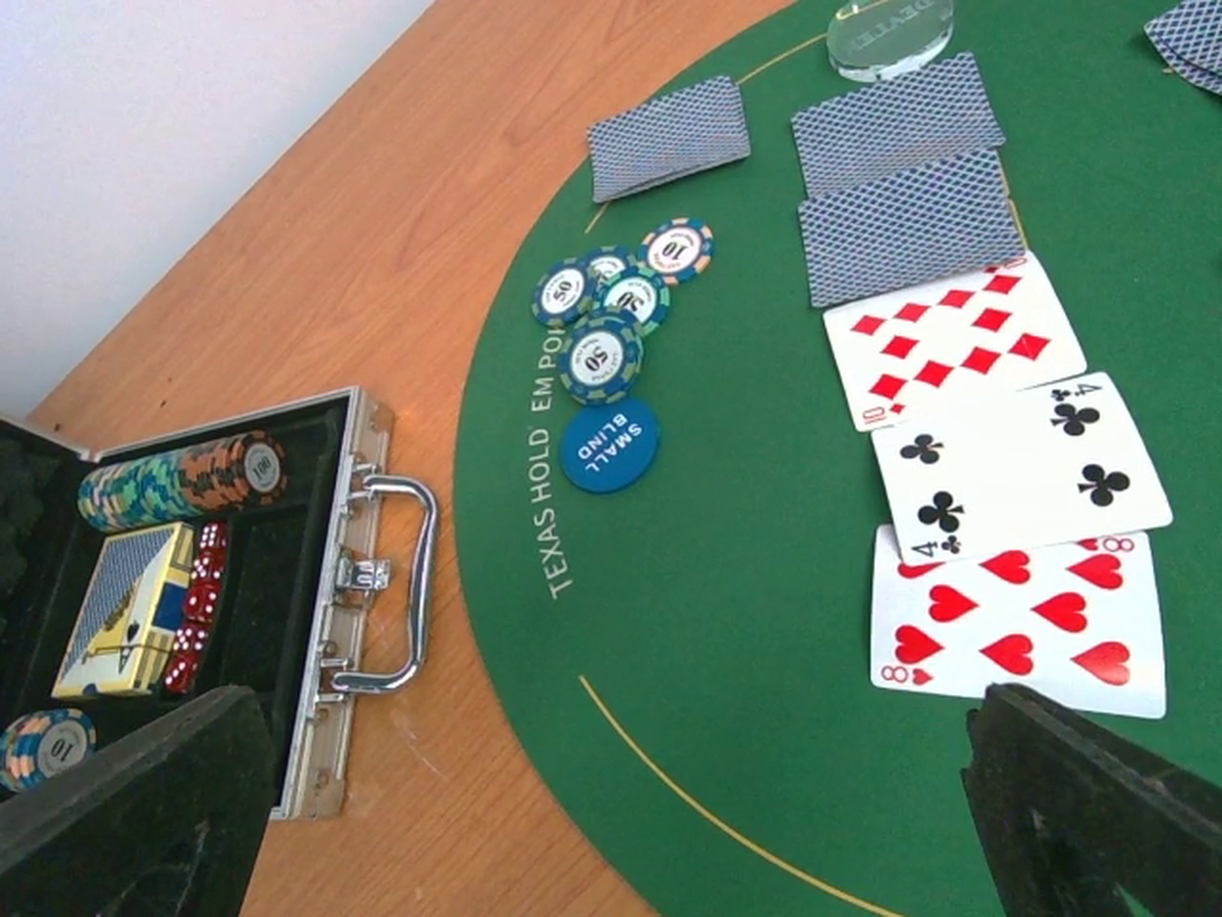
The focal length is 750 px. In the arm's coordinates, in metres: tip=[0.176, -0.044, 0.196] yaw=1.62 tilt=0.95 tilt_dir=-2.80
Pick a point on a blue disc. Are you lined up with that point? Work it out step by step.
Blue disc: pixel (608, 444)
Going straight down, the gripper lands at: (829, 792)
Error right in the image ≈ -0.079 m
Error up in the image ≈ 0.147 m
Image right, in the arm's axes = (cos(yaw), sin(yaw)) = (cos(1.62), sin(1.62)) = (-0.049, 0.999)
Image up, in the arm's axes = (-sin(yaw), cos(yaw)) = (-0.999, -0.049)
Move = error right × image right + error up × image up = -0.079 × (-0.049, 0.999) + 0.147 × (-0.999, -0.049) = (-0.143, -0.086) m
Goal = tip + move = (0.176, -0.044) + (-0.143, -0.086) = (0.033, -0.130) m
Length of the move = √((-0.143)² + (-0.086)²) = 0.167 m
Lined up (within 0.02 m)? 0.167 ≥ 0.02, so no
